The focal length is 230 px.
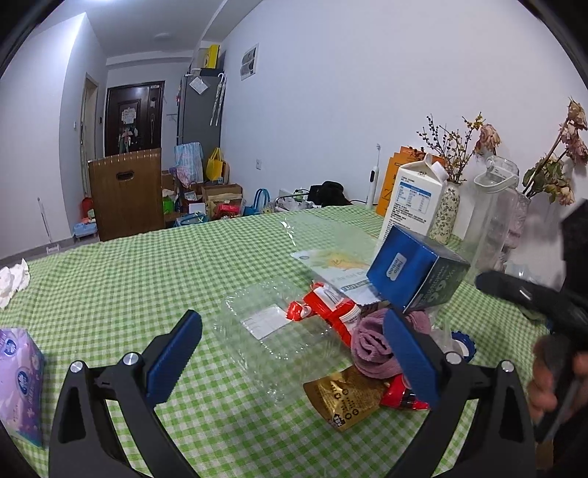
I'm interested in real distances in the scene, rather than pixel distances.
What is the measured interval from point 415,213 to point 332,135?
0.922 m

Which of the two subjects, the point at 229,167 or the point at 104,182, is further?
the point at 229,167

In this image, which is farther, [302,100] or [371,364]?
[302,100]

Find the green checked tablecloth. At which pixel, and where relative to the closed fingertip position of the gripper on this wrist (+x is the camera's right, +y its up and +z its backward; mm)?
[147,279], offset (-238, -18, -187)

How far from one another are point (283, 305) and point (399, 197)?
22.0cm

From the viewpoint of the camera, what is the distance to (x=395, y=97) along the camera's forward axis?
0.684 meters

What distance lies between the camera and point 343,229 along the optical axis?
23.14 inches

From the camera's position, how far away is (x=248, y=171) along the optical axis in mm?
1951

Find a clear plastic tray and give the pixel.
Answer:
(279, 331)

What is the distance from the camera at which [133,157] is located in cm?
80.7

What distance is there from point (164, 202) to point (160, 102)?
101.35 inches

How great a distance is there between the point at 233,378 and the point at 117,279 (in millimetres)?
273

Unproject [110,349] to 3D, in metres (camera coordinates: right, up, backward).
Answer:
(-0.220, -0.122, -0.188)

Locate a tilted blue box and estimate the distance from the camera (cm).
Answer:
[415,276], 16.9 cm

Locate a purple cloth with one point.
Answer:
[371, 346]

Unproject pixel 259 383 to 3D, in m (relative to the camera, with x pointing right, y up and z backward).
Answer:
(-0.033, -0.137, -0.199)

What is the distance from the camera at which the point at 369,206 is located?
785mm

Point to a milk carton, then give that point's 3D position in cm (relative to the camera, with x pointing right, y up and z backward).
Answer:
(415, 199), at (17.3, 6.9, -27.7)

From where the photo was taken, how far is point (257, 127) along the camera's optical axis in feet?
5.514

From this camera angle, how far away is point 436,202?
10.14 inches

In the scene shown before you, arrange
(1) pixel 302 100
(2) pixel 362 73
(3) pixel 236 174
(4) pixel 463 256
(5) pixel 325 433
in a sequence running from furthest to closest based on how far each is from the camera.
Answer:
(3) pixel 236 174 → (1) pixel 302 100 → (2) pixel 362 73 → (4) pixel 463 256 → (5) pixel 325 433

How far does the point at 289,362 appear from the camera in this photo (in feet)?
0.570

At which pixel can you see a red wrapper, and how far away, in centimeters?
(327, 309), 20.1 centimeters
